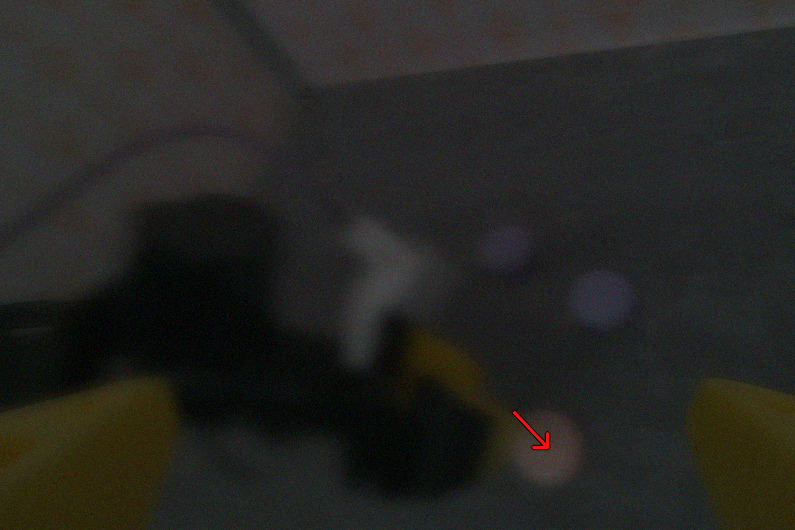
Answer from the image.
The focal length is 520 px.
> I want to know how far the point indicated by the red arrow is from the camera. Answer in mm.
355
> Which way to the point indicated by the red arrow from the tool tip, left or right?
right
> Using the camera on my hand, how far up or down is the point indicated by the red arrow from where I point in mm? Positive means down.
+231
